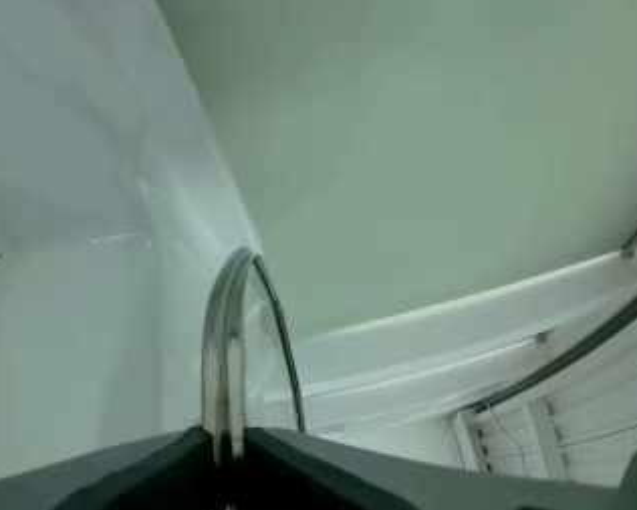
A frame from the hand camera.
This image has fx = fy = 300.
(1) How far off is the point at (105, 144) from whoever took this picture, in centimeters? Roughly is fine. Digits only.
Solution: 20
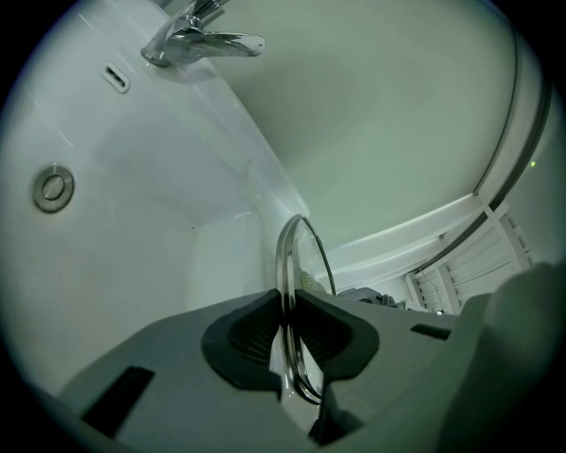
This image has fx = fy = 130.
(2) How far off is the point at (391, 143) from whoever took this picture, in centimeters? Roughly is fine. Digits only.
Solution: 40
